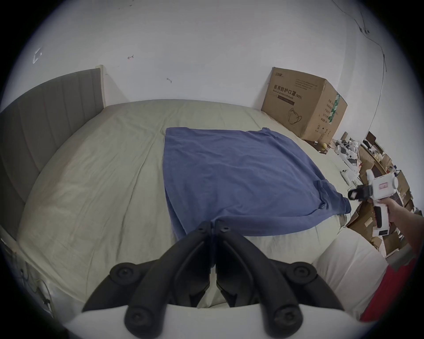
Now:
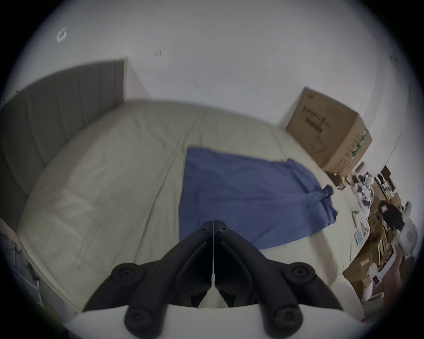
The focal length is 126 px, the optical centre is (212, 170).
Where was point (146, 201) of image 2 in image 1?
[132, 172]
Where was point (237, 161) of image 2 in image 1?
[213, 134]
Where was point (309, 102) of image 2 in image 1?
[278, 80]
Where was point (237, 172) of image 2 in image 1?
[213, 142]
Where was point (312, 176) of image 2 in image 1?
[290, 141]
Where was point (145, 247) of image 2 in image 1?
[133, 208]
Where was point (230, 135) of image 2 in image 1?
[205, 117]
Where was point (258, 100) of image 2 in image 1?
[229, 86]
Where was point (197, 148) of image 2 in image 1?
[175, 128]
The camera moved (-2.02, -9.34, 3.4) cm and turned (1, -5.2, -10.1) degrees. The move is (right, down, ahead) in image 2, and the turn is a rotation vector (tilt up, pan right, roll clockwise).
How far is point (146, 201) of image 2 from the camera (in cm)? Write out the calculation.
Same point in image 1: (132, 172)
Lens distortion: too large to triangulate
Estimated depth ≈ 25.7 cm
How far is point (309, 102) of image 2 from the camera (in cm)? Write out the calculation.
Same point in image 1: (278, 80)
Lens distortion: too large to triangulate
Estimated depth ≈ 77.2 cm
